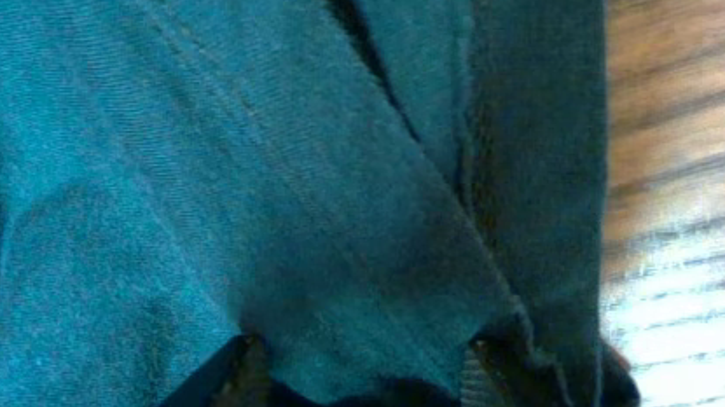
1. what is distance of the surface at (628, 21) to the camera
73 millimetres
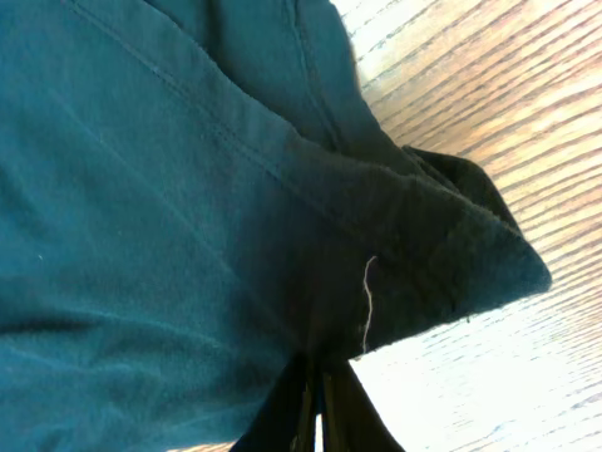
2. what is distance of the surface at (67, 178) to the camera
214 millimetres
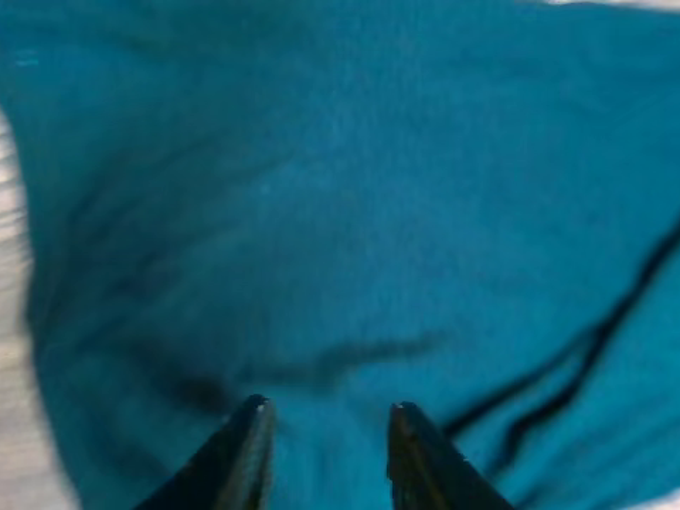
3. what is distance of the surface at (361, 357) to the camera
246 millimetres
